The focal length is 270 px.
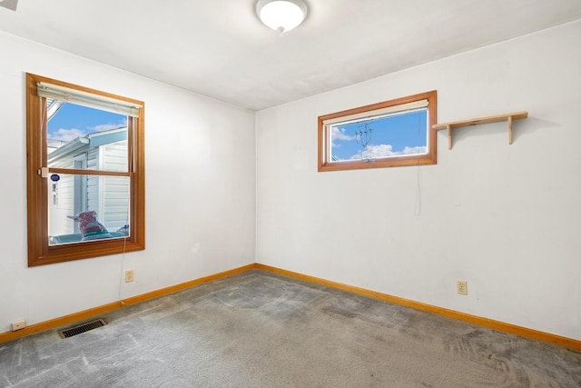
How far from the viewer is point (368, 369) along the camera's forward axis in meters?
1.87

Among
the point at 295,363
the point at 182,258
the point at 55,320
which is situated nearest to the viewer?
the point at 295,363

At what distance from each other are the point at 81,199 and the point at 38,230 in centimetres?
43

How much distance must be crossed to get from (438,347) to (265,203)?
2.88 meters

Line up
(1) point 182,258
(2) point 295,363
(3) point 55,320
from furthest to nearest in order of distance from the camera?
(1) point 182,258
(3) point 55,320
(2) point 295,363

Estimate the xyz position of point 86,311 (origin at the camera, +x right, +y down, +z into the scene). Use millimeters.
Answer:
(-1956, 1124, 2617)

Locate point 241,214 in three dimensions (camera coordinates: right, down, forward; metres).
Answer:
(-0.76, 0.32, 4.17)

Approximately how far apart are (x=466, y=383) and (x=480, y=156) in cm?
183

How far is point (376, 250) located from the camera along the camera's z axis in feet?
10.3

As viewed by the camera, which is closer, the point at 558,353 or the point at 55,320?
the point at 558,353

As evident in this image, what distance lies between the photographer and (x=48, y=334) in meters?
2.29

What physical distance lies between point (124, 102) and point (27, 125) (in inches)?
32.7

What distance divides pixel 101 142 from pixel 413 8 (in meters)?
3.09

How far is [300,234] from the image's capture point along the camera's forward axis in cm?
387

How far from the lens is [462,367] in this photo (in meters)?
1.88

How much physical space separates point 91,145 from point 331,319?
2.95 meters

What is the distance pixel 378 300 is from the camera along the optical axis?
3057 millimetres

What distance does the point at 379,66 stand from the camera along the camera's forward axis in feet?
9.32

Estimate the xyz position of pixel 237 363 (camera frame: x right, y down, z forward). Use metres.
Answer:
(-0.38, 1.20, 1.94)

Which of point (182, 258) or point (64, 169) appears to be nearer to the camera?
point (64, 169)

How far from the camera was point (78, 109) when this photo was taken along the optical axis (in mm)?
2662

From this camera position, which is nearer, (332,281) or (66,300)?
(66,300)

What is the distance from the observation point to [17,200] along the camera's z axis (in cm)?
227
